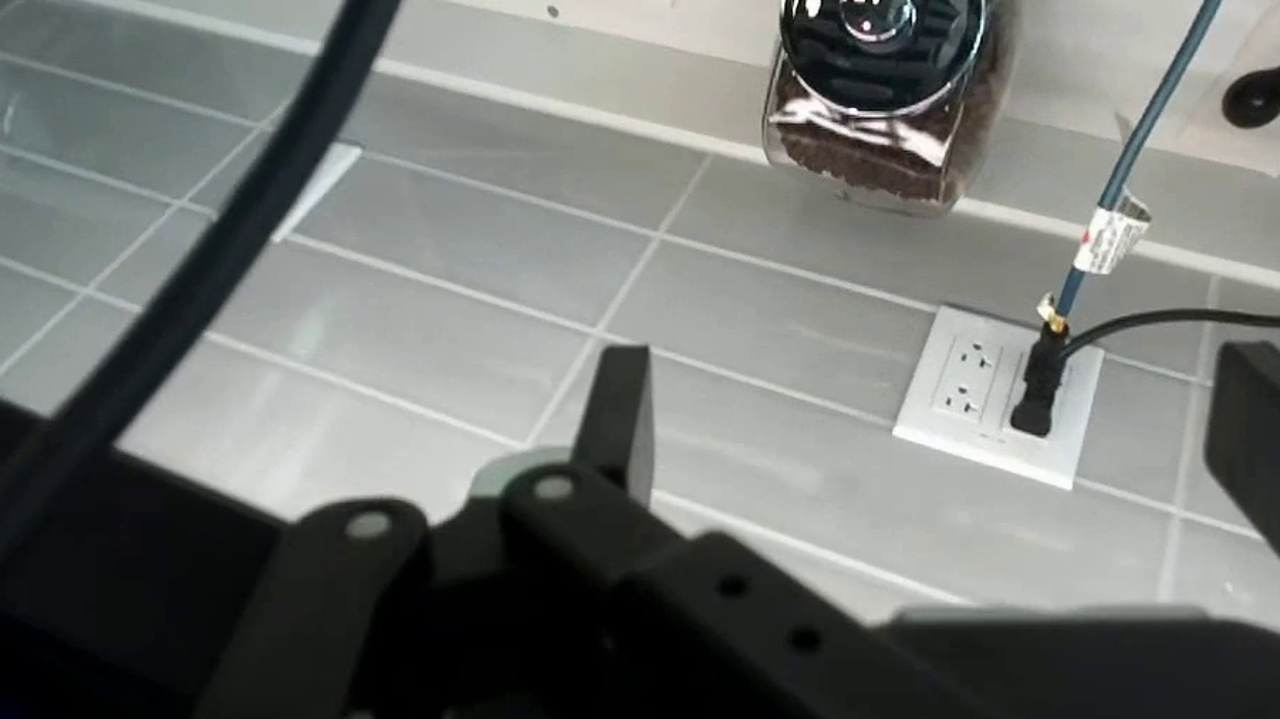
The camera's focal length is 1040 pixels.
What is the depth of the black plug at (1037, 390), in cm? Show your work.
Actual span ≈ 7.1 cm
Edge pixels: (1028, 433), (1051, 326)
Apparent span = √((1051 − 1028)² + (433 − 326)²) = 109 px
Distance = focal length × actual span ÷ apparent span = 1040 × 7.1 ÷ 109 = 67.7 cm
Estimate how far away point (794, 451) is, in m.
0.69
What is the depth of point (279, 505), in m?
0.70
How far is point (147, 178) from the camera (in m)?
0.93
